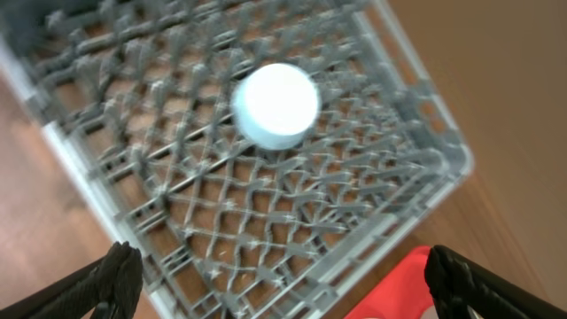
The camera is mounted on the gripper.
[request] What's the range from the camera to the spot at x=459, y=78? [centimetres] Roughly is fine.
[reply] 63
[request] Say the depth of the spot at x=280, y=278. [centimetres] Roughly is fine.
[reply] 41
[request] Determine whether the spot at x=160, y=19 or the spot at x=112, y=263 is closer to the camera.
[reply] spot at x=112, y=263
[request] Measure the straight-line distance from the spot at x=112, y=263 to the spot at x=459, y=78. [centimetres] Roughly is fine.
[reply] 74
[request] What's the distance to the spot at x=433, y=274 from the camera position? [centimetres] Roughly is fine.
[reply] 9
